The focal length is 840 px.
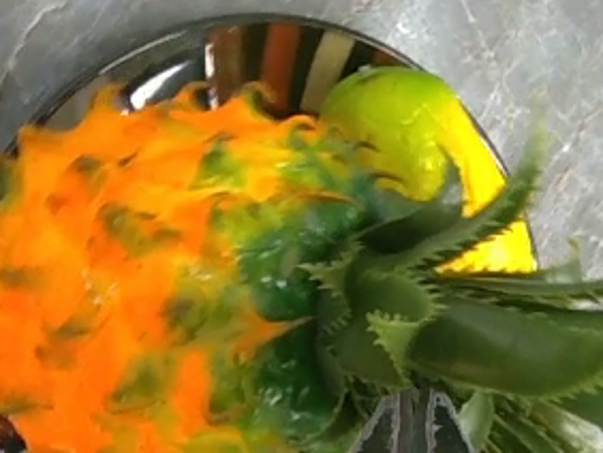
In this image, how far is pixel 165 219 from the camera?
0.20 m

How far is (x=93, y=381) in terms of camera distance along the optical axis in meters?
0.20

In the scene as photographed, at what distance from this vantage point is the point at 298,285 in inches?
7.47

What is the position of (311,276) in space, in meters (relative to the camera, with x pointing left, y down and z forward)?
(-0.002, 0.011, 0.190)

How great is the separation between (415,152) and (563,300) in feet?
0.32

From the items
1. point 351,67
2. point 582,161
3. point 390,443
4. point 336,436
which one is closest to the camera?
point 390,443

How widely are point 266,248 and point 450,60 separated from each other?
0.19 metres

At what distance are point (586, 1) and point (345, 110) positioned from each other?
7.34 inches

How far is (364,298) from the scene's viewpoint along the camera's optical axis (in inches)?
7.03

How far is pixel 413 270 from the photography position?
0.581ft

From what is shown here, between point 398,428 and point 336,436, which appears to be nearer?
point 398,428

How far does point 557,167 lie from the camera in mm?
381

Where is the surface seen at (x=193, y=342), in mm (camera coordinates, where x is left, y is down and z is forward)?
(23, 26, 187)

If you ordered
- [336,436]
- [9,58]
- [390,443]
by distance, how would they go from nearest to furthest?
[390,443], [336,436], [9,58]

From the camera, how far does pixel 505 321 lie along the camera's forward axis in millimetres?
156

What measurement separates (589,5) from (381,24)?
0.408 feet

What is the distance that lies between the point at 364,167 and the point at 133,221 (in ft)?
0.19

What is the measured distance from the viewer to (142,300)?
7.56 inches

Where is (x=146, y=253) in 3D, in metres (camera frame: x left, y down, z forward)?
(0.034, 0.006, 0.195)

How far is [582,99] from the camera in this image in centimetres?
39.0

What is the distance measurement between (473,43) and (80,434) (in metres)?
0.23

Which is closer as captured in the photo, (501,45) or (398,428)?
(398,428)

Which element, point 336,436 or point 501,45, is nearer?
point 336,436
